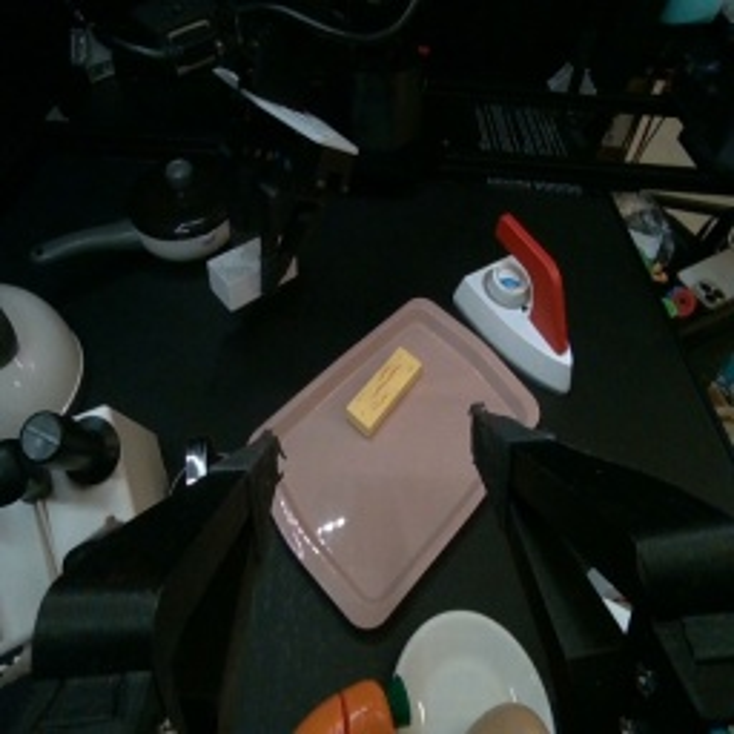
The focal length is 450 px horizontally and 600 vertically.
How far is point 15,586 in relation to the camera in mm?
220

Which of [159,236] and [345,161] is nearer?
[345,161]

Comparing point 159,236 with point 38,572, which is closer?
point 38,572

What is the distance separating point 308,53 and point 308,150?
4.9 cm

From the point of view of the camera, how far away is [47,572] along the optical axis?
0.22m

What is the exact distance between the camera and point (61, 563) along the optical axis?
0.735 ft

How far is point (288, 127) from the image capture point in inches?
11.93

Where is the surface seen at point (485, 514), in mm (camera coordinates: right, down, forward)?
(94, 87, 359)

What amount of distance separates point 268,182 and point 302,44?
0.07 meters

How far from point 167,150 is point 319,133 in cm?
38.0

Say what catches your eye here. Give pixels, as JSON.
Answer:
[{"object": "small yellow block", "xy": [382, 391]}]

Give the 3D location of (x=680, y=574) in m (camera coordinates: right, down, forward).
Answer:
(0.039, 0.019, 0.055)

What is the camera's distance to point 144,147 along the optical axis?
0.59 m

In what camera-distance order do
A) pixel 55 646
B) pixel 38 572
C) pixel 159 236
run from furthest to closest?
pixel 159 236
pixel 38 572
pixel 55 646

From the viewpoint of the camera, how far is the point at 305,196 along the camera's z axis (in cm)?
32.6

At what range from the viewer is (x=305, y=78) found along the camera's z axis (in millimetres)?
308

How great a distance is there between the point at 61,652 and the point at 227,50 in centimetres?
29.0

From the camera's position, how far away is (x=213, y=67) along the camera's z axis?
0.919 ft
